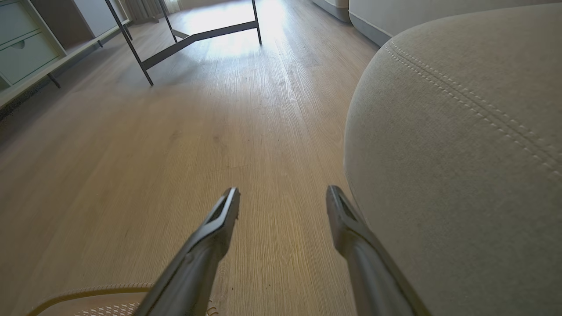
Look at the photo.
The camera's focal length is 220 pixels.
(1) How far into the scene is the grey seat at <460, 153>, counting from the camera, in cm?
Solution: 15 centimeters
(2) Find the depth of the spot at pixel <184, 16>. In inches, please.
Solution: 97 inches
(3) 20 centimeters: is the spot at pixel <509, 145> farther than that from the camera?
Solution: No
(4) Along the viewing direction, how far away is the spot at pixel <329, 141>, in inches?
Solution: 25 inches
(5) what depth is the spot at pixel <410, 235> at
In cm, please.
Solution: 21 centimeters
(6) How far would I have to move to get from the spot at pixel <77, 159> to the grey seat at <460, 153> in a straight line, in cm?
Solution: 107 centimeters
